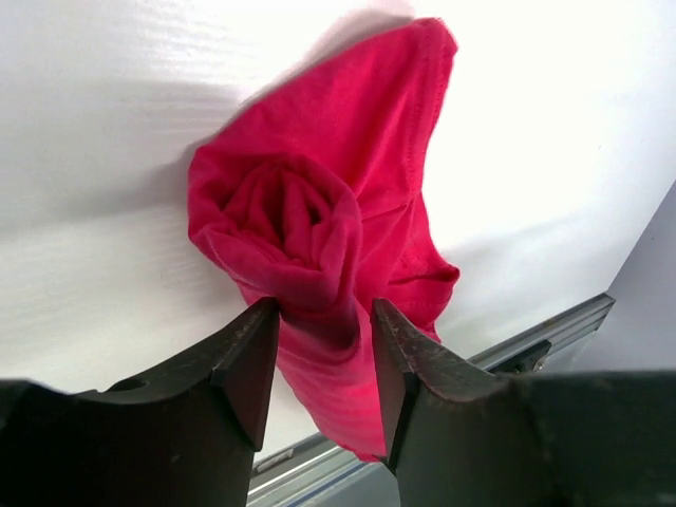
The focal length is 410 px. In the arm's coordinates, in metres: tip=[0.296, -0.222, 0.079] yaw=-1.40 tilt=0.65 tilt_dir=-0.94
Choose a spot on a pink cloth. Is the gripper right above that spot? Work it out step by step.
Pink cloth: at (306, 206)
Spot straight below the gripper: (324, 304)
Gap right in the image ≈ 0.009 m (as if seen from straight overhead; perspective puts the point's pixel left of the landing spot)
Gap up in the image ≈ 0.025 m
Image right, in the arm's axes = (cos(yaw), sin(yaw)) = (cos(-1.40), sin(-1.40)) = (0.170, -0.985)
Image up, in the arm's axes = (-sin(yaw), cos(yaw)) = (0.985, 0.170)
Move = gap right × image right + gap up × image up = 0.009 × (0.170, -0.985) + 0.025 × (0.985, 0.170) = (0.026, -0.005) m
New position = tip + move = (0.296, -0.222) + (0.026, -0.005) = (0.322, -0.227) m
Length of the move = √(0.026² + (-0.005)²) = 0.026 m
Lined up (within 0.02 m)? 0.026 ≥ 0.02, so no
